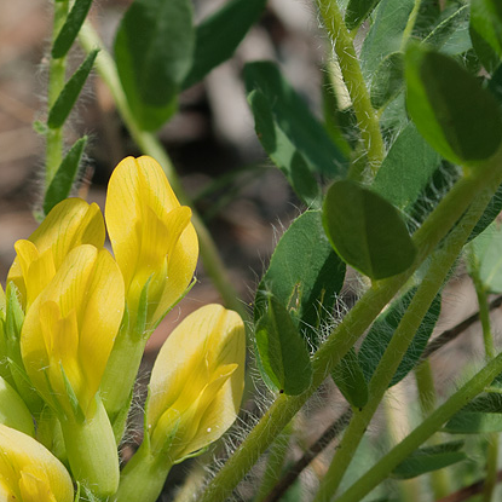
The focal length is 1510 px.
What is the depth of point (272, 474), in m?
0.148
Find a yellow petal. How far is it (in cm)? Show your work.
Location: (150, 236)
Endpoints: (134, 159), (165, 313)
Size in the image = sqrt((165 - 134)^2 + (313 - 159)^2) = 157 px
True size ≈ 1.4 cm
Distance from the camera = focal length * true size / size in the image = 1510 * 1.4 / 157 = 13.5 cm
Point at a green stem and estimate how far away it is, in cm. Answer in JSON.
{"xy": [328, 483], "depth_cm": 14.3}
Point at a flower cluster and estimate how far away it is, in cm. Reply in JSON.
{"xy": [67, 362], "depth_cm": 13.0}
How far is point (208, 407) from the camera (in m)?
0.136
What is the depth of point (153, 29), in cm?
15.7
